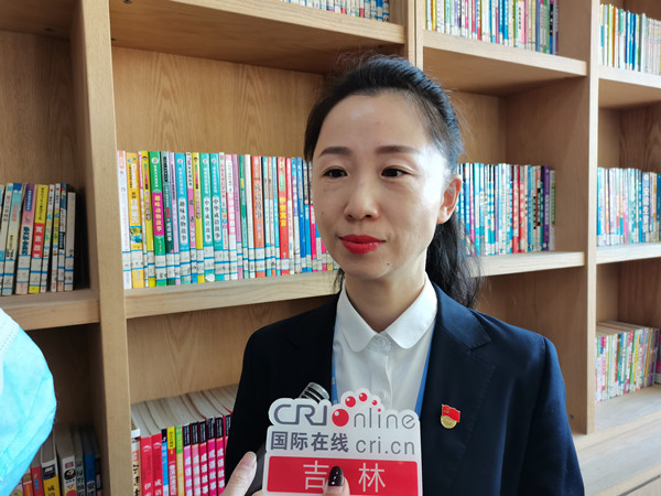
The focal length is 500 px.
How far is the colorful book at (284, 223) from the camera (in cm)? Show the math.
Edge pixels: (281, 157), (284, 275)
Real size ≈ 25.6 cm
Size in pixels = √((284 - 281)² + (275 - 157)²) = 118 px
Depth = focal length × real size / size in pixels = 500 × 25.6 / 118 = 108.5 cm
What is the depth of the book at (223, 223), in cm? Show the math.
Edge pixels: (222, 153), (226, 280)
Real size ≈ 26.1 cm
Size in pixels = √((226 - 222)² + (280 - 153)²) = 127 px
Depth = focal length × real size / size in pixels = 500 × 26.1 / 127 = 102.8 cm
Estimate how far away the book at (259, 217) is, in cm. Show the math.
Edge pixels: (256, 155), (260, 277)
Real size ≈ 25.6 cm
Size in pixels = √((260 - 256)² + (277 - 155)²) = 122 px
Depth = focal length × real size / size in pixels = 500 × 25.6 / 122 = 104.9 cm
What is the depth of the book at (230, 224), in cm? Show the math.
Edge pixels: (230, 154), (234, 279)
Real size ≈ 25.9 cm
Size in pixels = √((234 - 230)² + (279 - 154)²) = 125 px
Depth = focal length × real size / size in pixels = 500 × 25.9 / 125 = 103.6 cm
